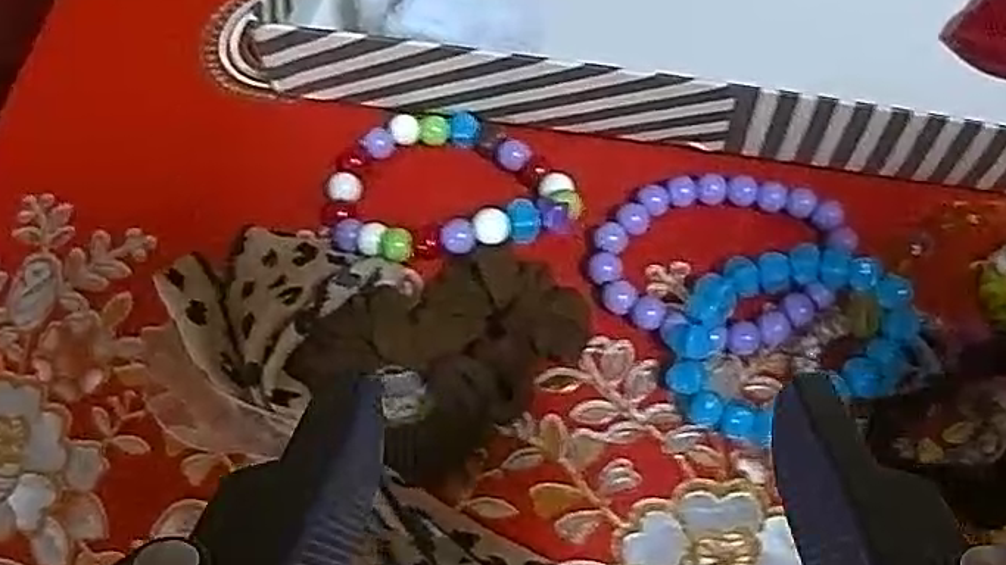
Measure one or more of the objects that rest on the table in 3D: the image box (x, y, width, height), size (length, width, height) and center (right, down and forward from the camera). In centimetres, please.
- multicolored bead bracelet: [323, 110, 260, 152], [7.1, 5.3, 2.4], [-1.6, -2.8, 25.9] cm

